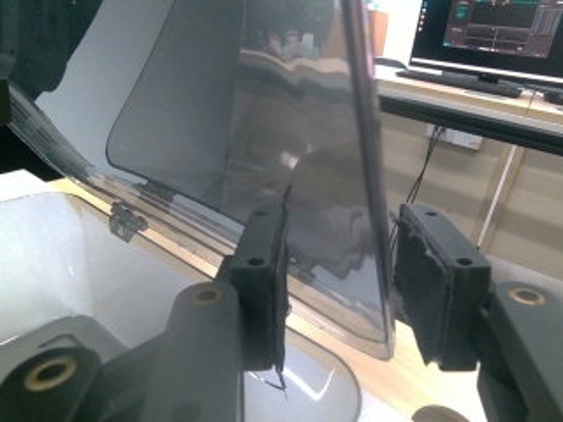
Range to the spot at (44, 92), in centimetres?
20.7 centimetres.
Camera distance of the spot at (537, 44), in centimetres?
124.4 centimetres.
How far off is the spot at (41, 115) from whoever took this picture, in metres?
0.218 metres.
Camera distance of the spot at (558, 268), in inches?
45.1 inches.
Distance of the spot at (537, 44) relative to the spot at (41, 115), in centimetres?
153.2 centimetres.
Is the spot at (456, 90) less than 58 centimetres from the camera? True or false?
False.
